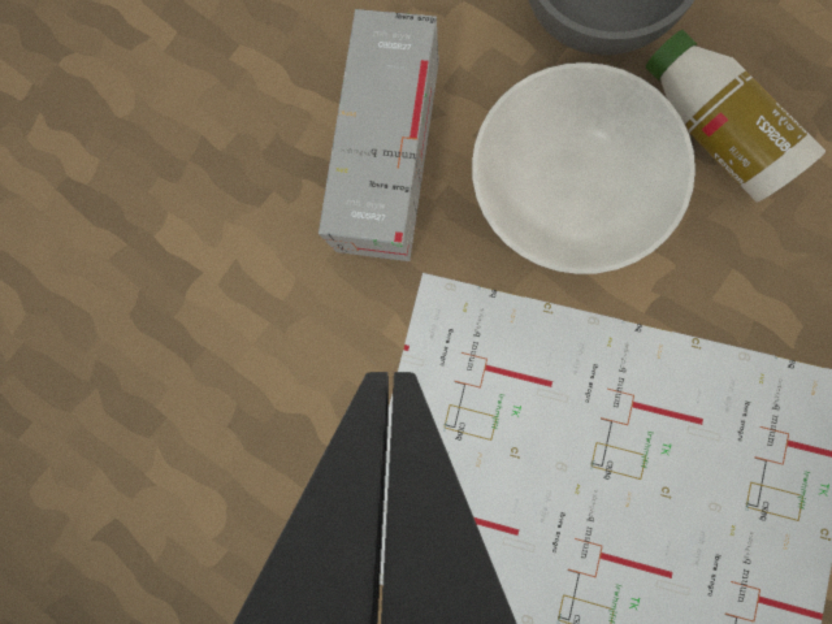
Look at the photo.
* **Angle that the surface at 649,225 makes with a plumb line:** 32 degrees
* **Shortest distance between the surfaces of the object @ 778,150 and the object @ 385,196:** 141 mm
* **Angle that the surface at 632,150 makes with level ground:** 44 degrees
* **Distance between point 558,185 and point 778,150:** 130 mm
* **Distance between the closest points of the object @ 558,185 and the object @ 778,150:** 17 mm
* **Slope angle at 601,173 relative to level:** 1 degree
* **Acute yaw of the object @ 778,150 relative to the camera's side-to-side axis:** 51 degrees
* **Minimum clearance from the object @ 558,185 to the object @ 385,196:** 35 mm
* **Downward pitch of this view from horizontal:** 83 degrees
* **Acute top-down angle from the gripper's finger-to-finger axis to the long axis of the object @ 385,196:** 82 degrees
